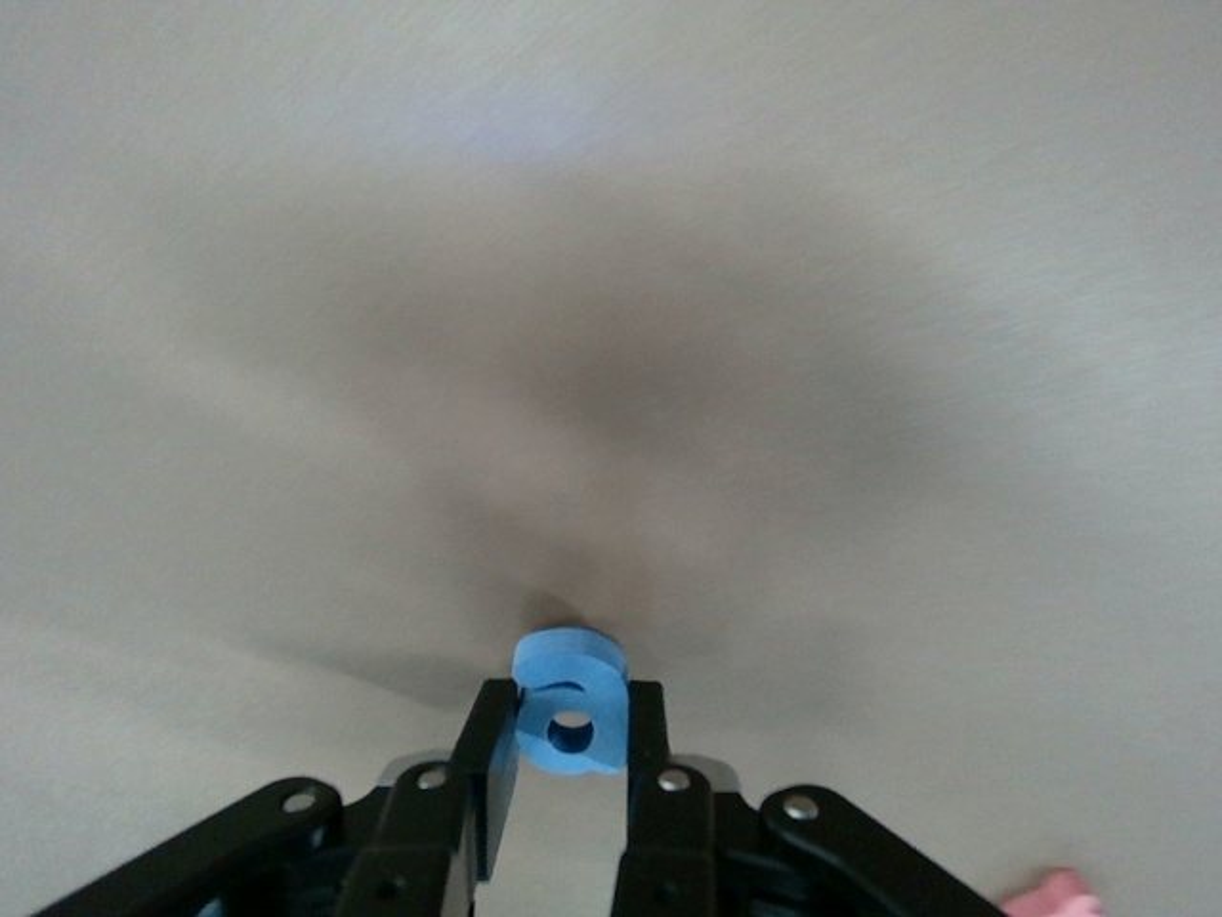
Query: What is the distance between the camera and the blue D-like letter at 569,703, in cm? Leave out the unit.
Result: 15.0
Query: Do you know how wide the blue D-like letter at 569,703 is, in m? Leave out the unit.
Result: 0.022
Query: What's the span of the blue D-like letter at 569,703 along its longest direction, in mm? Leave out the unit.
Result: 31
